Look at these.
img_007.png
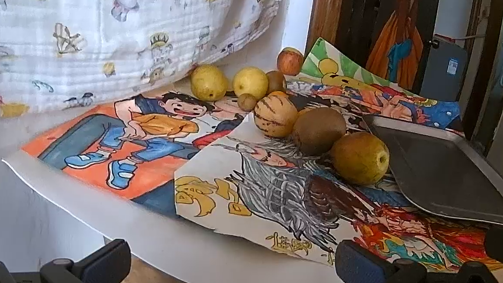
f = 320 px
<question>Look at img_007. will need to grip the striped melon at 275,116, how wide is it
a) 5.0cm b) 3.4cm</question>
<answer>a</answer>
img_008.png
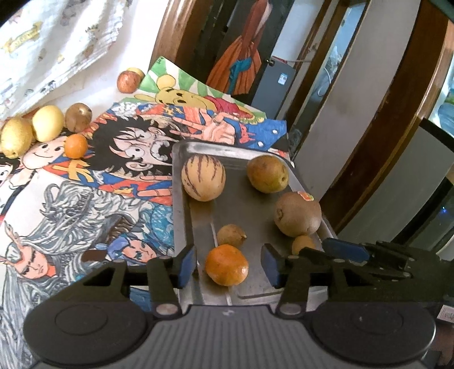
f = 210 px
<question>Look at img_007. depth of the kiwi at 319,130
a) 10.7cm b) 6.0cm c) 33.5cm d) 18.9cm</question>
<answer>c</answer>
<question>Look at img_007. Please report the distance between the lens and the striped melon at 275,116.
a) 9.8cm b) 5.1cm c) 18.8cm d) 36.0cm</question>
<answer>d</answer>
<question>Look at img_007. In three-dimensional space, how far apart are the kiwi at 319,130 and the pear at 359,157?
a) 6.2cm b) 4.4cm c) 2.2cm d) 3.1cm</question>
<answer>a</answer>
